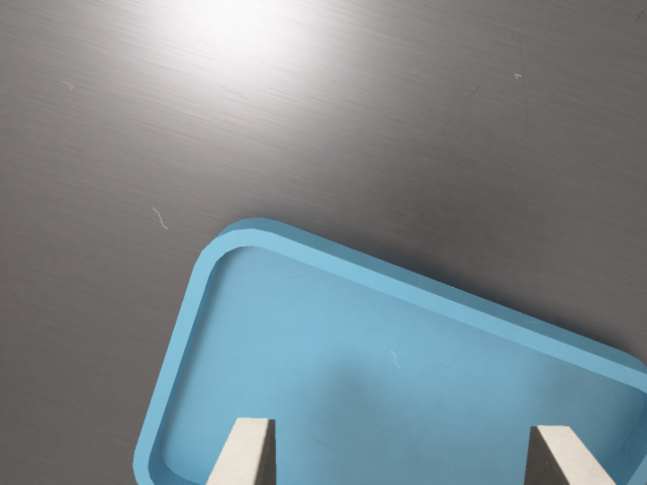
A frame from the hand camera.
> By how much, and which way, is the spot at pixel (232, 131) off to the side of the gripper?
left: 4.3 centimeters
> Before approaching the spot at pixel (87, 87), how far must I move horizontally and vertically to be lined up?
left: 8.4 centimeters and up: 7.4 centimeters
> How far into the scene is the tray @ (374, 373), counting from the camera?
17.0 centimeters
